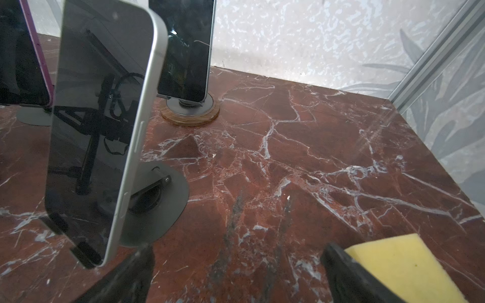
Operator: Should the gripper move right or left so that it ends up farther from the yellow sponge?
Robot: left
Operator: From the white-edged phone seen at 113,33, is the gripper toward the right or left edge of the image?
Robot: right
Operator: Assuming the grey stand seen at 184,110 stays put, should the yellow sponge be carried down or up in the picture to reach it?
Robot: up
